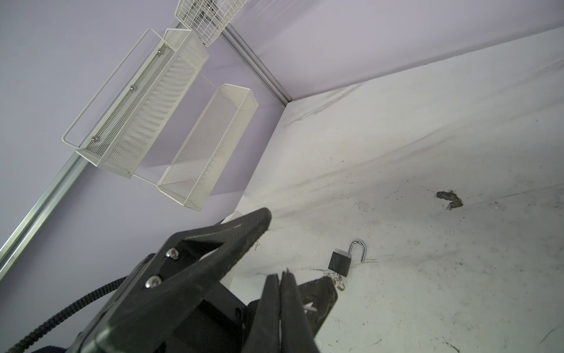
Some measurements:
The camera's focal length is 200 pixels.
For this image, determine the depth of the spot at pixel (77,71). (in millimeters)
432

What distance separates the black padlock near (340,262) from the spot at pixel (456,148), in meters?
0.244

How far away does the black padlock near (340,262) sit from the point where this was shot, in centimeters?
33.0

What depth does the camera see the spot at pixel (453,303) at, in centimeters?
22.9

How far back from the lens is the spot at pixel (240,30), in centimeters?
62.1

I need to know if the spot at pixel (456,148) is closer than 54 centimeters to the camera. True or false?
true

